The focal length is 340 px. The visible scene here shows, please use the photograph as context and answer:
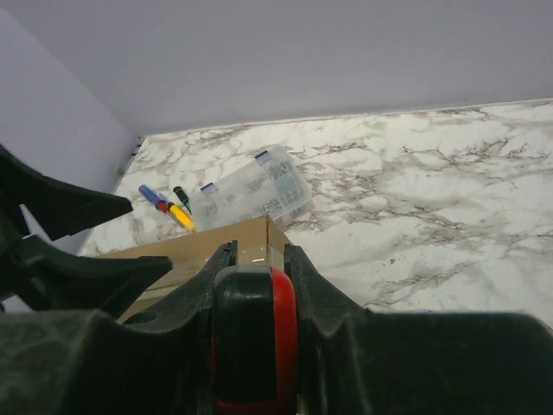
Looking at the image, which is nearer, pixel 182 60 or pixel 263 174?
pixel 263 174

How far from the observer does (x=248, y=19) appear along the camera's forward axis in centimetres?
54.4

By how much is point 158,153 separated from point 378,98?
1.717 feet

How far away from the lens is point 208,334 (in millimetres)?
78

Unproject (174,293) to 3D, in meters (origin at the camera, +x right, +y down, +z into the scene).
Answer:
(-0.029, 0.023, 0.093)

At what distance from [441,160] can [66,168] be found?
77.4cm

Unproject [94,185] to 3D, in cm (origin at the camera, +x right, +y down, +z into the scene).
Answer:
(-45.2, -6.0, 82.4)

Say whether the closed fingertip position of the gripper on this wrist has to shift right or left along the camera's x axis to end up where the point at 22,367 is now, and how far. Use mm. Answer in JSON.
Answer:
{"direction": "left", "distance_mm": 18}

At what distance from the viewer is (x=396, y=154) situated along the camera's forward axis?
1.848ft

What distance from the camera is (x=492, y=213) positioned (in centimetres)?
45.4

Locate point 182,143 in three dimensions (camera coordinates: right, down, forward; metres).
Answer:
(-0.230, -0.160, 0.808)

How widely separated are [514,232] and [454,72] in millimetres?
267

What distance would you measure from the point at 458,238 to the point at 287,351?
17.41 inches

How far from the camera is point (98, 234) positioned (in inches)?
29.18

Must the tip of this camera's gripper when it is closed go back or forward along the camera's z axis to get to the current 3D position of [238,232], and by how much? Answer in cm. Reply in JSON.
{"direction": "forward", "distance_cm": 21.0}

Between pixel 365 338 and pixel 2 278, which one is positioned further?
pixel 2 278

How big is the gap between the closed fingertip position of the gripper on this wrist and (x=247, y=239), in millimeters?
203

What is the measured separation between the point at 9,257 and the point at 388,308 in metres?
0.399

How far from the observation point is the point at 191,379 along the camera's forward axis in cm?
6.5

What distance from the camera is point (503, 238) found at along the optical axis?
0.432m

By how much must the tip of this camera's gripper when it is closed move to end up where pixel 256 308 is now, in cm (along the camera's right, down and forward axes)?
(0.0, 0.4, -6.8)

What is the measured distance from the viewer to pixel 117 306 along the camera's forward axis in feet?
0.867

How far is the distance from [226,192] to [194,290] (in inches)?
20.95

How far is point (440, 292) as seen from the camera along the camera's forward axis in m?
0.426

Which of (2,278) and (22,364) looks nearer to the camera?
(22,364)

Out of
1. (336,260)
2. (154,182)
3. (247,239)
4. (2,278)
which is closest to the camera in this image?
(2,278)

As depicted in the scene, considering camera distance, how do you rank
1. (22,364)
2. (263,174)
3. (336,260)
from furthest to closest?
(263,174), (336,260), (22,364)
